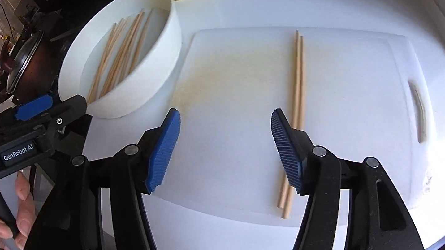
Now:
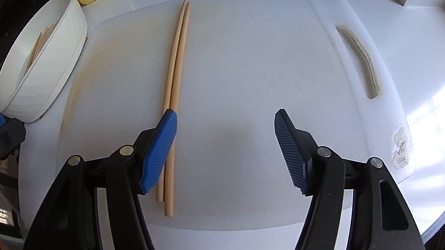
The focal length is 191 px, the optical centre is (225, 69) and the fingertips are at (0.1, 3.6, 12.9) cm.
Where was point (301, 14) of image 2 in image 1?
[387, 66]
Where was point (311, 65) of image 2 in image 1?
[390, 113]
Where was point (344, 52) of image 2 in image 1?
[410, 104]
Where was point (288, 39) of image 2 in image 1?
[377, 88]
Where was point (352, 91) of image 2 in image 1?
[410, 136]
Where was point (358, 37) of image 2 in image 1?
[420, 92]
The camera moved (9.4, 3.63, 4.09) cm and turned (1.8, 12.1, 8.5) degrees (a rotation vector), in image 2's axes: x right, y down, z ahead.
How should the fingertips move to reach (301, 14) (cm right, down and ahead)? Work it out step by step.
In image 1: (387, 66)
Lens distortion: too large to triangulate
Estimated depth ≈ 20.7 cm
Right of the camera ≈ 9.0 cm
Down from the camera ≈ -6.6 cm
From the fingertips = (right, down, depth) - fingertips = (9.0, -6.6, 20.7) - (0.1, 3.6, 12.9) = (8.9, -10.2, 7.8) cm
If I closed now, would that point be between the fingertips? no
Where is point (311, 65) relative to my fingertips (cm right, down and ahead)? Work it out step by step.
In image 1: (390, 113)
Lens distortion: too large to triangulate
Estimated depth ≈ 16.8 cm
Right of the camera ≈ 8.1 cm
Down from the camera ≈ -0.5 cm
From the fingertips = (right, down, depth) - fingertips = (8.1, -0.5, 16.8) - (0.1, 3.6, 12.9) = (8.0, -4.1, 3.9) cm
If I closed now, would that point be between the fingertips? no
